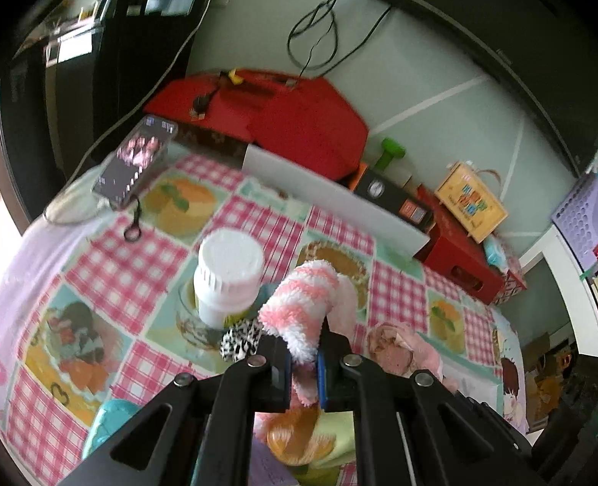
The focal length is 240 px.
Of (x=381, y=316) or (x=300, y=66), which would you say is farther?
(x=300, y=66)

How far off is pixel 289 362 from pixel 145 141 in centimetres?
37.6

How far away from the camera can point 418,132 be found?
0.56m

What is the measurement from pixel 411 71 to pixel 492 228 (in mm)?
475

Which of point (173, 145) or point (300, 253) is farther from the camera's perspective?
point (173, 145)

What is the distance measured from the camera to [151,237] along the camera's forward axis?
25.2cm

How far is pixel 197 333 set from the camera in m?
0.21

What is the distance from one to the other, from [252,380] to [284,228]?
0.28 metres

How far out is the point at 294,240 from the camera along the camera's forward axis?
0.34 metres

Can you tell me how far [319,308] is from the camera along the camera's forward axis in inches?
4.10

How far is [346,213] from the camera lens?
43.9cm

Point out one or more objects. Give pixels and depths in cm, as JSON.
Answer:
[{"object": "tabletop", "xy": [121, 268], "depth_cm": 21.1}, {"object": "striped pink sock", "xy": [301, 303], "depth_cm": 10.1}]

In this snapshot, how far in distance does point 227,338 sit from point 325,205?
310 millimetres

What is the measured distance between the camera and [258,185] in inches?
14.92

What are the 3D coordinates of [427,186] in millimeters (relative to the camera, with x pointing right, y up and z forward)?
(408, 186, 654)

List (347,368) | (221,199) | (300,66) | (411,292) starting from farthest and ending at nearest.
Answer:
(300,66)
(411,292)
(221,199)
(347,368)

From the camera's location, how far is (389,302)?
1.073ft

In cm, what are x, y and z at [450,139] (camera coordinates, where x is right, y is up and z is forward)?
(44.2, 31.3, 53.6)
